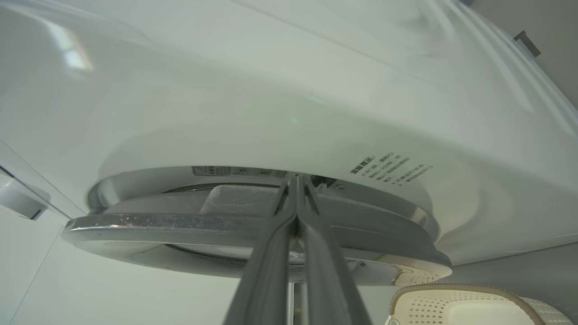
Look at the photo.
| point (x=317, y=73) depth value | 12.8 centimeters |
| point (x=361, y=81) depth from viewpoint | 13.9 centimeters |
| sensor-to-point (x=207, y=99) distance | 11.9 centimeters |
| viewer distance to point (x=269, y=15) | 13.2 centimeters |
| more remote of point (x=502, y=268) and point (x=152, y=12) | Point (x=502, y=268) |
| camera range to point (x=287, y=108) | 12.5 centimeters |
